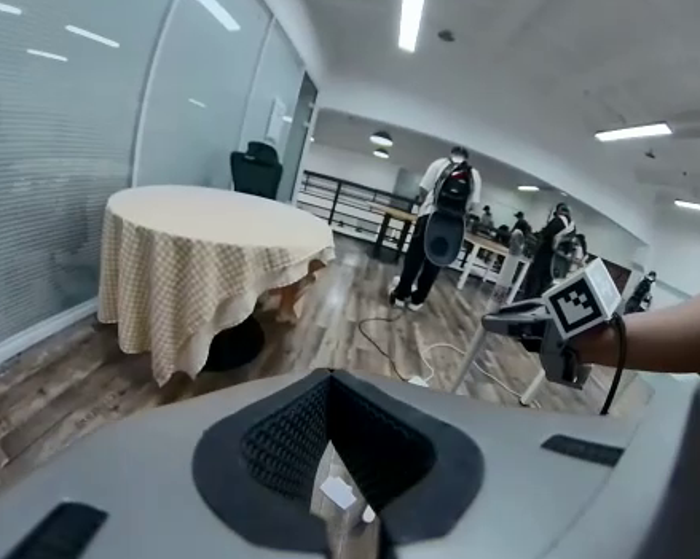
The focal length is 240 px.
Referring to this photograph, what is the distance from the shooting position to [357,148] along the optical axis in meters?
4.612

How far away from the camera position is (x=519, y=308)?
14.54 inches

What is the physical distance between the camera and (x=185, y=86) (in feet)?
3.322

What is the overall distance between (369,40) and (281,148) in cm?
221.2

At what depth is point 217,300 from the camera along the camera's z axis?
0.656 meters

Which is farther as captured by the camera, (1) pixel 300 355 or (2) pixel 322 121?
(2) pixel 322 121

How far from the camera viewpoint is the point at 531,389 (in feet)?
4.565

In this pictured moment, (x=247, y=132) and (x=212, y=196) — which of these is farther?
(x=247, y=132)

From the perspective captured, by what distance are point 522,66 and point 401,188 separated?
3131mm

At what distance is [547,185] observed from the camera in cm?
356.4

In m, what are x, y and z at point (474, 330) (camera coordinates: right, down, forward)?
(1.242, 0.526, 2.301)

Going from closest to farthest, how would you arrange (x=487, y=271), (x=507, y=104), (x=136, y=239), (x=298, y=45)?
(x=136, y=239), (x=298, y=45), (x=507, y=104), (x=487, y=271)

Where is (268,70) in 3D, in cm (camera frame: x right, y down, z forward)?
(-76.7, -203.2, 175.5)

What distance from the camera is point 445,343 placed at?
6.396 ft

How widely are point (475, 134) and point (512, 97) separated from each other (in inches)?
37.42

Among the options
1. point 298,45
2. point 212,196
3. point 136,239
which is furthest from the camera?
point 298,45

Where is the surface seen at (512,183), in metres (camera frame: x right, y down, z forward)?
(3.404, -1.884, 4.281)

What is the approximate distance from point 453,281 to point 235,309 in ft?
11.754

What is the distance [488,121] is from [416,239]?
9.789 feet

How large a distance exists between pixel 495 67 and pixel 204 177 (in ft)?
14.500

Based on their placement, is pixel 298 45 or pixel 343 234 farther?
pixel 343 234

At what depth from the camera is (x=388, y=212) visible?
11.430 ft

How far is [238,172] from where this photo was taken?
1679 millimetres
